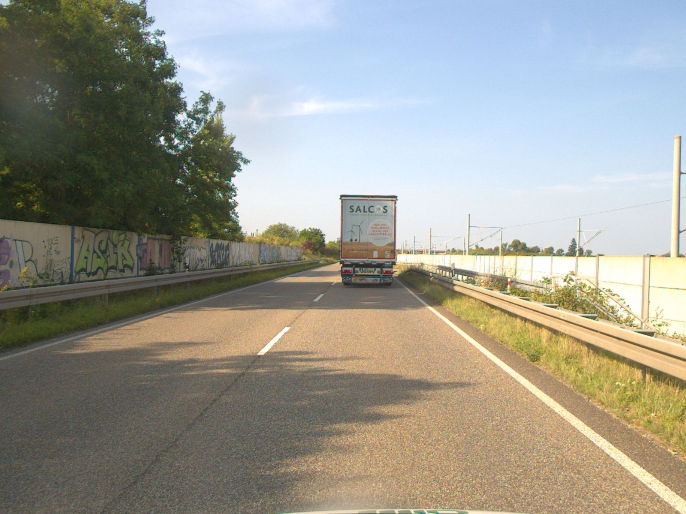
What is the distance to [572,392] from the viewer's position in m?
7.61

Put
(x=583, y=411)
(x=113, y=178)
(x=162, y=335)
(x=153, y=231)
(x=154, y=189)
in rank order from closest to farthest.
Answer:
(x=583, y=411) < (x=162, y=335) < (x=113, y=178) < (x=154, y=189) < (x=153, y=231)

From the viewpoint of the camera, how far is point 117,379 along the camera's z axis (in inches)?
326

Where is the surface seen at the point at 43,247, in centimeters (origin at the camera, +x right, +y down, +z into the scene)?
(-808, -24, 1912)

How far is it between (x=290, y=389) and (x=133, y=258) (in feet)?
65.7

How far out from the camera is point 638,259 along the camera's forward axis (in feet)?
80.2

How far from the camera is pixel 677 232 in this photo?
1026 inches

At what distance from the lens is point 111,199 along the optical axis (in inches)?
822

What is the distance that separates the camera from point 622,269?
25985mm

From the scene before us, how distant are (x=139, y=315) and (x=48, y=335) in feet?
13.8

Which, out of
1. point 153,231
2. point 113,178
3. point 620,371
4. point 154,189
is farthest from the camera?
point 153,231

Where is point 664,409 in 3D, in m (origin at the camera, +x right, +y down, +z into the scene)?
(2.98, 1.35, 6.28)

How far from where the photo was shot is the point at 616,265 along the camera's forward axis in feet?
87.1

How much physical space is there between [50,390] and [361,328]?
7580mm

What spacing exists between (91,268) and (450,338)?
14.1 meters

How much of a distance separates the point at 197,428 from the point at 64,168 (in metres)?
16.2

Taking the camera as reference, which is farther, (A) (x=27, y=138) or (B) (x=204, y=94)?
(B) (x=204, y=94)

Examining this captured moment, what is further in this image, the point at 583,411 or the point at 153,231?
the point at 153,231

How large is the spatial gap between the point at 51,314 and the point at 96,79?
401 inches

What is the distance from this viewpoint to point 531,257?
4777 centimetres

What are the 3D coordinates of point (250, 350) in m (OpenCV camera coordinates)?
(-1.44, 1.39, 10.89)

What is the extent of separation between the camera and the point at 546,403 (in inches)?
284

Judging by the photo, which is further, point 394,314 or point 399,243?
point 399,243
